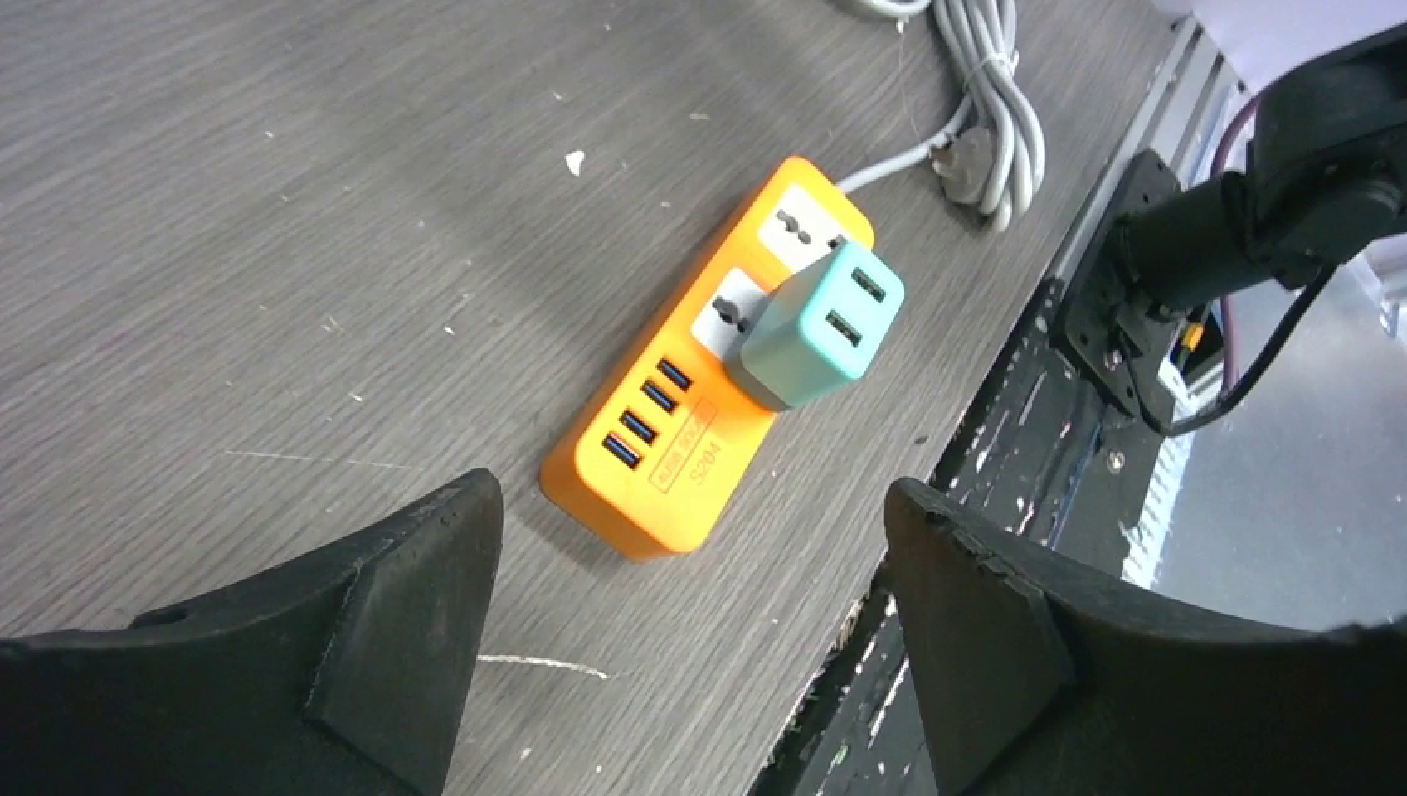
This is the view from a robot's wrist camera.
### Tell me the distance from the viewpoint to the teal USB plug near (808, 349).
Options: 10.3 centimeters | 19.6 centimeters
19.6 centimeters

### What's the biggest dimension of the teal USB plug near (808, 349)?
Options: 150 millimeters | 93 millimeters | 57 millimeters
57 millimeters

